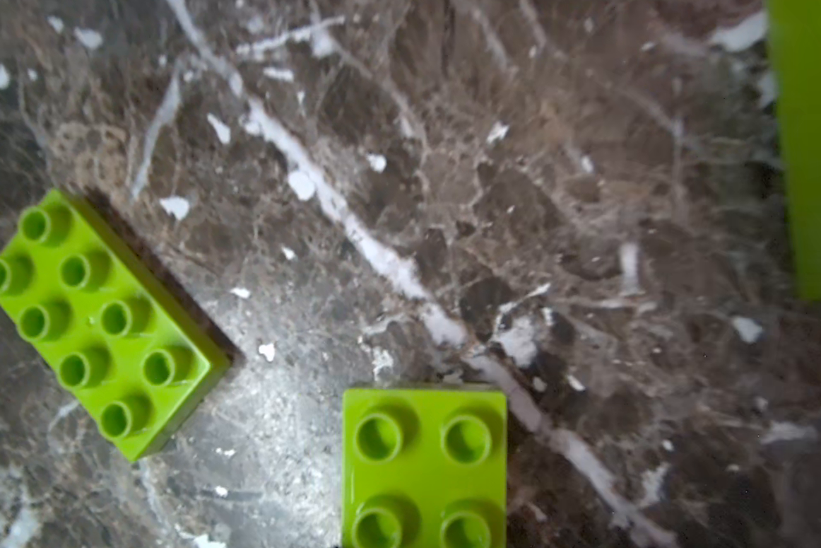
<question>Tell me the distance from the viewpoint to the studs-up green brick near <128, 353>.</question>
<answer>11.9cm</answer>
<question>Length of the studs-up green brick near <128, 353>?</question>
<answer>6.3cm</answer>
